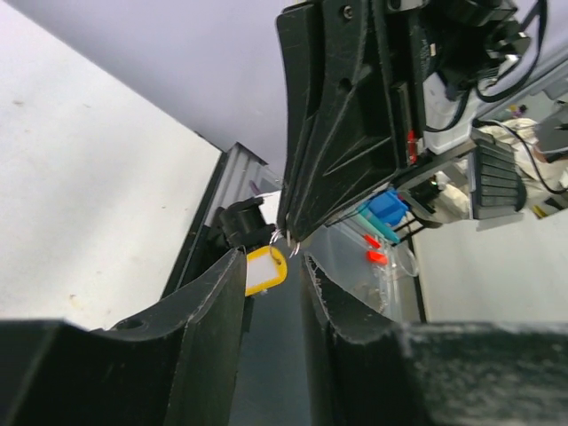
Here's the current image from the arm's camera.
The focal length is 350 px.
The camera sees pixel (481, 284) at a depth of 236.6 cm.
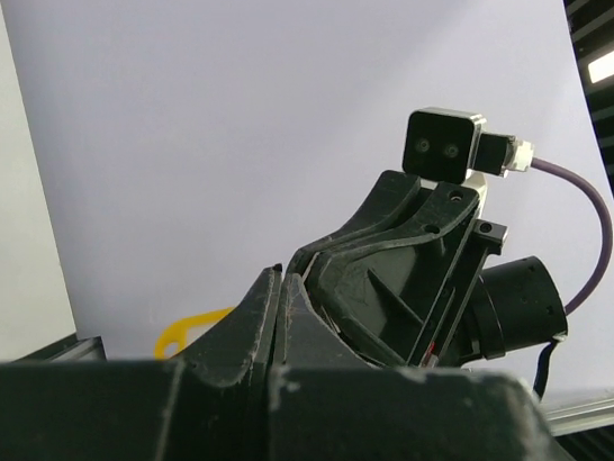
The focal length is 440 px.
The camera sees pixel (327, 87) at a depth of 74.8 cm.
